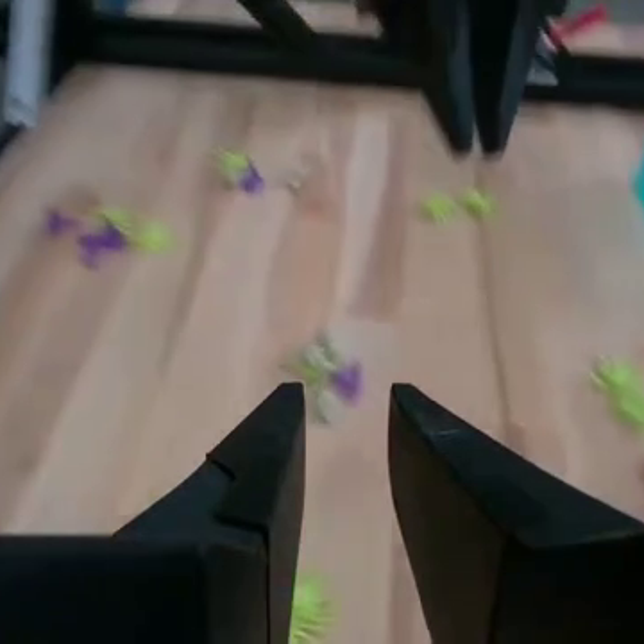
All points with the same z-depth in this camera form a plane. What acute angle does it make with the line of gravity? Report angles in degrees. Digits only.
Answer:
50
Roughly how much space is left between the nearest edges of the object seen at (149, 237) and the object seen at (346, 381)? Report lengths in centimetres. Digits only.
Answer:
14.8
